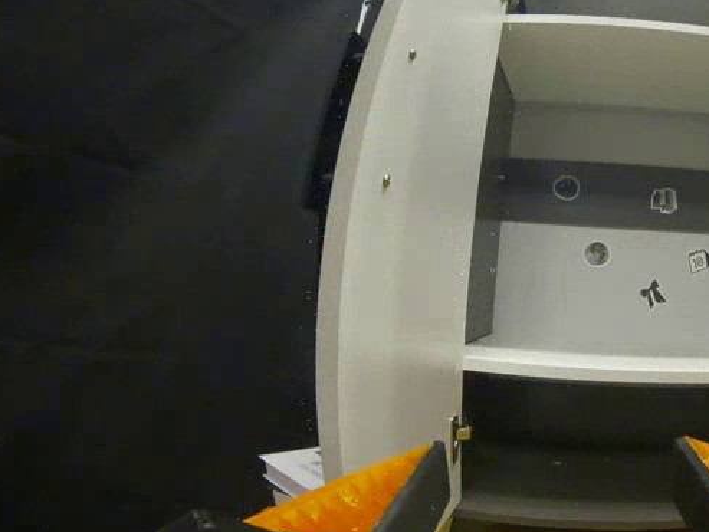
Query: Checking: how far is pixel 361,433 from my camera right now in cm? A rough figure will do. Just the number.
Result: 24
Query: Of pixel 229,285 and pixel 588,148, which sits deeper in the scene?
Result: pixel 229,285
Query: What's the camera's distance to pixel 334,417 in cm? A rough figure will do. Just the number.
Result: 22
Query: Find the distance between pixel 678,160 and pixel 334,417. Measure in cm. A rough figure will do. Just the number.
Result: 66
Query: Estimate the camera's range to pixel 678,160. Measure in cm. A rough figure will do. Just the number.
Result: 56
